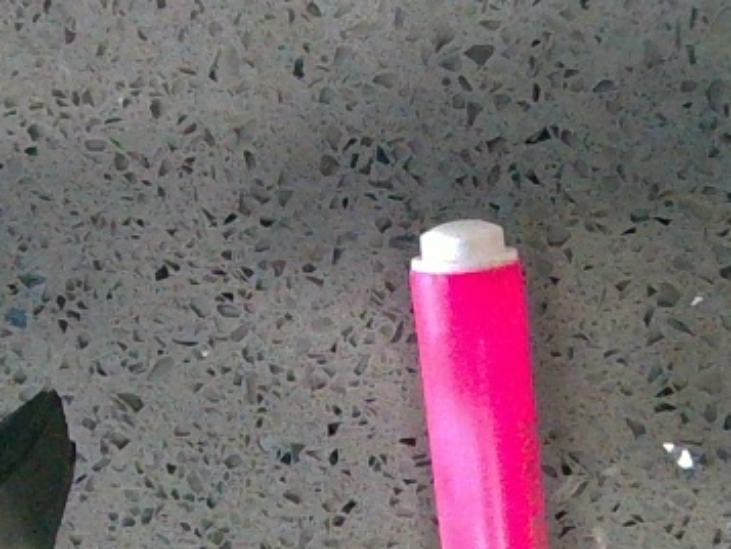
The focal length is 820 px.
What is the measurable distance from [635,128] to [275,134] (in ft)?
0.170

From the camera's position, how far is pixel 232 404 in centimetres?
12.8

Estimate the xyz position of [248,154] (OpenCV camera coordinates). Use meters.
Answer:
(-0.018, -0.018, 0.123)

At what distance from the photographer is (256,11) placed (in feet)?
0.392

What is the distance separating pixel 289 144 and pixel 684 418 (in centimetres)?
7.0

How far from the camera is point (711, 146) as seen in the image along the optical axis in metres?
0.115

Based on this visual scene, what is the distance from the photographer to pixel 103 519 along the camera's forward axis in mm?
134

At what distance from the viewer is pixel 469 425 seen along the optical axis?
11.4 centimetres

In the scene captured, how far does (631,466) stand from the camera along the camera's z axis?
122mm

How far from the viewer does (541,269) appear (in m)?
0.120

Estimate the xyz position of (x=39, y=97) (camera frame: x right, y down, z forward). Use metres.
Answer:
(-0.052, -0.028, 0.125)

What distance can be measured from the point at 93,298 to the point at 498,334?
0.210ft

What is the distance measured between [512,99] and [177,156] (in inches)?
2.02

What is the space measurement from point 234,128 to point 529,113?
0.044 meters

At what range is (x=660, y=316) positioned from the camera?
0.119 m

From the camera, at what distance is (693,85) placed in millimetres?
114

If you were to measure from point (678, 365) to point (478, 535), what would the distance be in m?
0.038

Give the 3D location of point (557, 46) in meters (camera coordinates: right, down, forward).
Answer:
(0.027, -0.032, 0.115)
